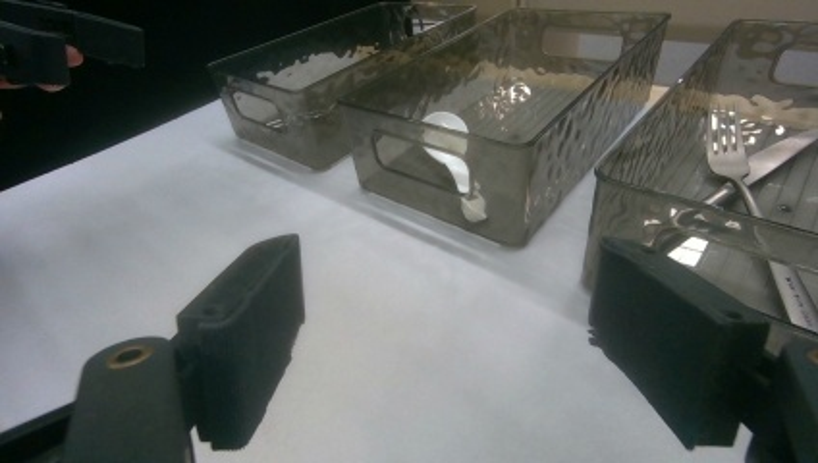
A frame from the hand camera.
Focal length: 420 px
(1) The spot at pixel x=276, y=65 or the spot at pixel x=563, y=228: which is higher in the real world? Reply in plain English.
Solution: It's the spot at pixel x=276, y=65.
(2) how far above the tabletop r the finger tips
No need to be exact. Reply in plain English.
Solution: The tips are 115 mm up.
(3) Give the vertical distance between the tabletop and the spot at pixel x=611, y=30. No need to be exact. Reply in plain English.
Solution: Its height is 59 mm.
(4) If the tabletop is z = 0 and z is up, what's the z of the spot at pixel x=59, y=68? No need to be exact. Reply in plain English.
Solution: It's 144 mm up.
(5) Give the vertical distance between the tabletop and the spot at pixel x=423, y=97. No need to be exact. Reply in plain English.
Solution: It's 40 mm up.
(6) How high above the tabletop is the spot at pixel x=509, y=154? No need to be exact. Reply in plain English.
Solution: It's 72 mm up.
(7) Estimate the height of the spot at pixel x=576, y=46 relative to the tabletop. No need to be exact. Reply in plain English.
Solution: Its height is 42 mm.
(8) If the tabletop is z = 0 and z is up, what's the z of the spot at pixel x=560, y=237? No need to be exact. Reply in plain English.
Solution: Its height is 0 mm.
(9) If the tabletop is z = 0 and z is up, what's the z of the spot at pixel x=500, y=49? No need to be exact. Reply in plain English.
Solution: It's 41 mm up.
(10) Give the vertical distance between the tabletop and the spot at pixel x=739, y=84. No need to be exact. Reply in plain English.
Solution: It's 27 mm up.
